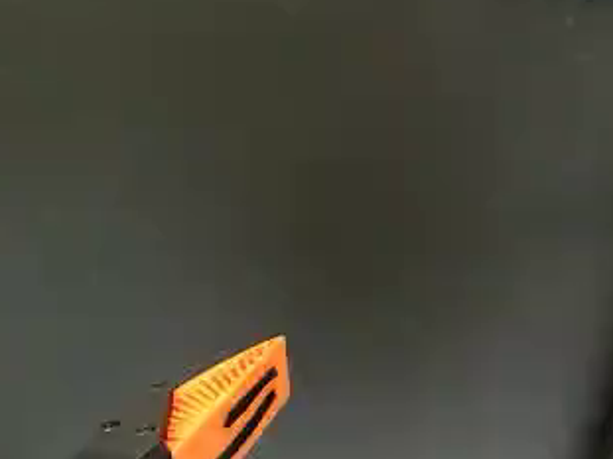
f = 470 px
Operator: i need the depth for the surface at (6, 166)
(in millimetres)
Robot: 445
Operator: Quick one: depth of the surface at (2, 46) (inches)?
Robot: 15.2
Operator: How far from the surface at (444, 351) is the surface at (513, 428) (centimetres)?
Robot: 19.3
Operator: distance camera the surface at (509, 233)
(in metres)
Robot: 0.408
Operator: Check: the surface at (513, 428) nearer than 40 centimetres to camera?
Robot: no
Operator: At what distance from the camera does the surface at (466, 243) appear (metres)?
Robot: 0.421
